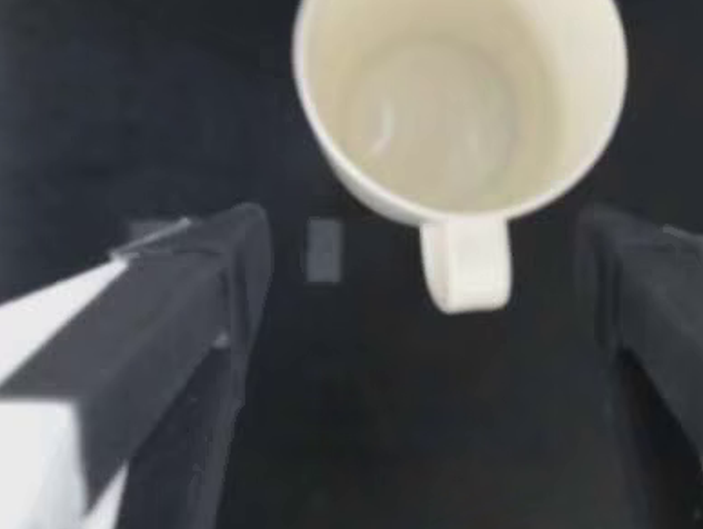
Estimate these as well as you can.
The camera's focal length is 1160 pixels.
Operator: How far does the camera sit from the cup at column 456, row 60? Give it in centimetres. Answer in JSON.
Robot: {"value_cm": 36.1}
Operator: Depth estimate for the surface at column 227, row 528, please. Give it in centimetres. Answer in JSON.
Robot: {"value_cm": 35.0}
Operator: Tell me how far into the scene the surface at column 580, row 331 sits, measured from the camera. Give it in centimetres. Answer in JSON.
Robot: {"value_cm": 35.8}
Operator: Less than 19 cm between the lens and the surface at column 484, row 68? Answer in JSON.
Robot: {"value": false}
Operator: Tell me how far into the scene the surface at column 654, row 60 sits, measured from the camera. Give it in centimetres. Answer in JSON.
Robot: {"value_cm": 36.4}
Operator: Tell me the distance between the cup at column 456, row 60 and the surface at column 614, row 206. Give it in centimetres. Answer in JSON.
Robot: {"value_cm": 6.7}
